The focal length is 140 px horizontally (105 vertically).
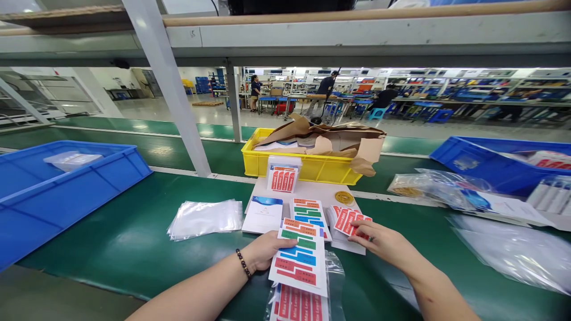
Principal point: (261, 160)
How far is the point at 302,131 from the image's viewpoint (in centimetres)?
55.9

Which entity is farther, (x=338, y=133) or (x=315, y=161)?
(x=338, y=133)

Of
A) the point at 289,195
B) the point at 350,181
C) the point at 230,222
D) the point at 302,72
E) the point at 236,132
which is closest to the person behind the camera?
the point at 230,222

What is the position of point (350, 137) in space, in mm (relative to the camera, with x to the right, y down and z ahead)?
(366, -123, 574)

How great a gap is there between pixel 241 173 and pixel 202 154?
196 mm

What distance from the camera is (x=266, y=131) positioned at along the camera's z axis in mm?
797

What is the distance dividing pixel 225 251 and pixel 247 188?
24.6 cm

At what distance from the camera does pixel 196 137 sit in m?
0.462

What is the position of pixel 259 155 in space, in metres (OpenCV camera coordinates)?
(-0.009, -0.023, 0.526)

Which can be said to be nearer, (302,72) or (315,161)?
(315,161)

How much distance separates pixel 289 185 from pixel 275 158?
0.142m

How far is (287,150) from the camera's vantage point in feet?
1.718

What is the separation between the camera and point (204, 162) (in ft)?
1.798

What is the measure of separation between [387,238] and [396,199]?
342mm

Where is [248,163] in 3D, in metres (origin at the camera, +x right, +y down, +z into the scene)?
(-0.055, 0.016, 0.557)

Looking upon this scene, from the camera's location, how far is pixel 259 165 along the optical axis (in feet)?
1.851

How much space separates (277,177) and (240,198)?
0.534 ft

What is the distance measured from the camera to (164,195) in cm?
50.3

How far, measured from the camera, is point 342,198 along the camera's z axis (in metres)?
0.489

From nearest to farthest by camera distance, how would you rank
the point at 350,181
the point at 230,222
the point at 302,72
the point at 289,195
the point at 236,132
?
1. the point at 230,222
2. the point at 289,195
3. the point at 350,181
4. the point at 236,132
5. the point at 302,72

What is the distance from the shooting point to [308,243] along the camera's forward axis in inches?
11.71

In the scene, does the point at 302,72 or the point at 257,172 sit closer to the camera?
the point at 257,172

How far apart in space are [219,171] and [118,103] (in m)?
9.367
